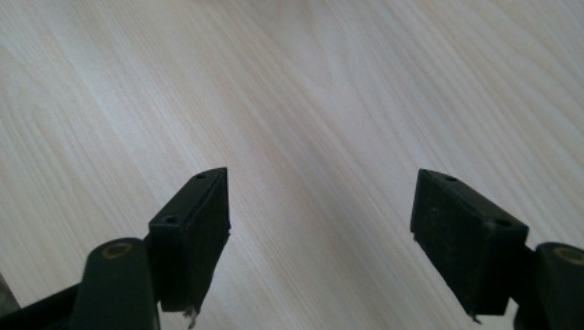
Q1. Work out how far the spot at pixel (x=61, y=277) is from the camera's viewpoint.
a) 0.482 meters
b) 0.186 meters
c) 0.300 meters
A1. b

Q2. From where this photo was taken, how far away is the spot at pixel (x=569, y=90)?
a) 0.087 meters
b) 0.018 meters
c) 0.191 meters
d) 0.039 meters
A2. c

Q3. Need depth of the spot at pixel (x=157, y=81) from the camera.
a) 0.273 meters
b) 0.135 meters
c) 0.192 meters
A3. c

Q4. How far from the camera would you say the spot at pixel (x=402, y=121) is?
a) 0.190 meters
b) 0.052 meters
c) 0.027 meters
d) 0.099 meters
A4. a

